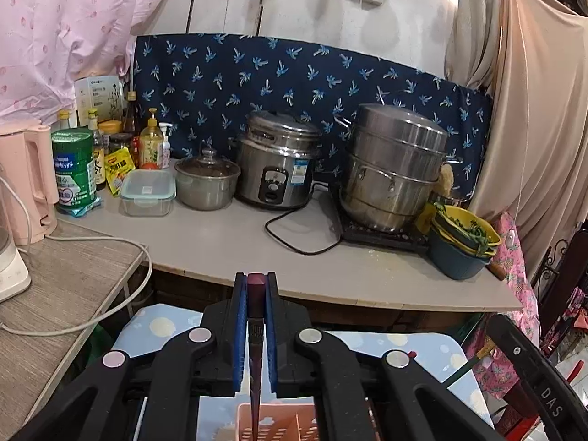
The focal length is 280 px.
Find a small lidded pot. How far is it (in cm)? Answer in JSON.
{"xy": [204, 182], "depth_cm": 73.9}
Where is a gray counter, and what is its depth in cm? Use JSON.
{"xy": [236, 240], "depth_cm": 67.4}
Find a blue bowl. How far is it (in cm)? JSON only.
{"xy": [456, 262], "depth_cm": 60.7}
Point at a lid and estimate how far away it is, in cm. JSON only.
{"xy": [146, 192], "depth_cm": 67.6}
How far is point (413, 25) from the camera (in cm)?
84.9
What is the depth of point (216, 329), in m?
0.088
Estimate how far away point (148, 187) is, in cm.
69.9
